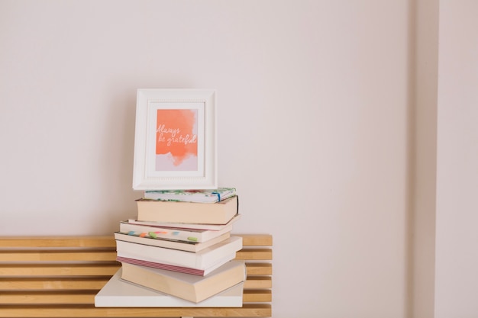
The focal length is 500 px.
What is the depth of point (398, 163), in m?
1.299
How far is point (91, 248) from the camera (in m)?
1.281
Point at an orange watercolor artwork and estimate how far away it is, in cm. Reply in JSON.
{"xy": [176, 139], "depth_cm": 114.2}
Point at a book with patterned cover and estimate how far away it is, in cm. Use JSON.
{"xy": [191, 195], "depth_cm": 106.9}
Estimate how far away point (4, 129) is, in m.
1.279
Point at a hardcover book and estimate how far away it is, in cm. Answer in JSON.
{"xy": [159, 299], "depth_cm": 101.3}
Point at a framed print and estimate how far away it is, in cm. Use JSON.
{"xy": [175, 139], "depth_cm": 114.2}
